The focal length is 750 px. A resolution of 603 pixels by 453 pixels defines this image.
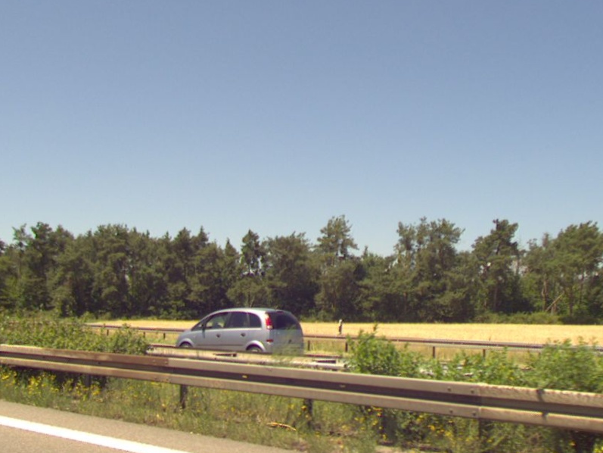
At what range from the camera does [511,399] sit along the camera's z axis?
643cm

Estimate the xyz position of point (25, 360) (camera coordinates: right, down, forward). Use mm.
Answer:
(-4111, 1934, 10879)

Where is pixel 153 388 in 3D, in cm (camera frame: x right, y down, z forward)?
(-208, 220, 1033)

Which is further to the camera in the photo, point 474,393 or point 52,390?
point 52,390

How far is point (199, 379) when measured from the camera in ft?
28.2

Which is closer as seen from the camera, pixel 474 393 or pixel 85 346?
pixel 474 393

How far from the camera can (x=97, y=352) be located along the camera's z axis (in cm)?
979

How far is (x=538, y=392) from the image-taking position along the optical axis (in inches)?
245

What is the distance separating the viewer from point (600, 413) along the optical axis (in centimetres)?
600

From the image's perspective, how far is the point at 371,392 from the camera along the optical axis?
7.23 meters

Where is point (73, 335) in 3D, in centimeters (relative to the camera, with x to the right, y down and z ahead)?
(-399, 184, 1286)

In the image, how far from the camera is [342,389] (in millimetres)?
7453

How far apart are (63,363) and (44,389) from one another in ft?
3.42

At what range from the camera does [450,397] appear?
6.75m

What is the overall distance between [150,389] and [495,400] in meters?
5.80

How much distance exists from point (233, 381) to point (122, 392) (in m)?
3.92

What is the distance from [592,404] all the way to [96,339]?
25.4 ft

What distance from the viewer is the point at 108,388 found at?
491 inches

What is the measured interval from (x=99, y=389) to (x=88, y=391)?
21cm

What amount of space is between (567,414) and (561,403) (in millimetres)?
91
